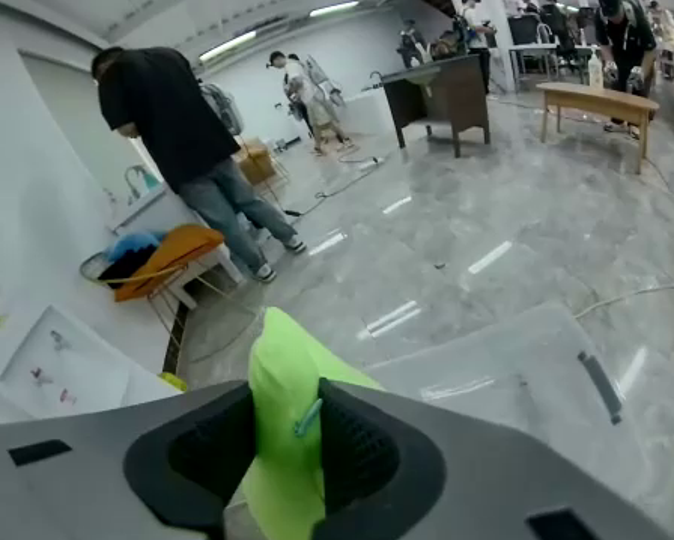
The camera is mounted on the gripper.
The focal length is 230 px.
Measured from the camera, the closer of point (253, 393) and point (248, 262) is point (253, 393).
In camera coordinates, point (206, 164) has a depth of 88 cm.
The distance between the lens and point (375, 217) is 154 cm.
The distance between the lens and point (375, 190) is 184 cm.
The range from the camera to point (432, 321) is 87 cm.
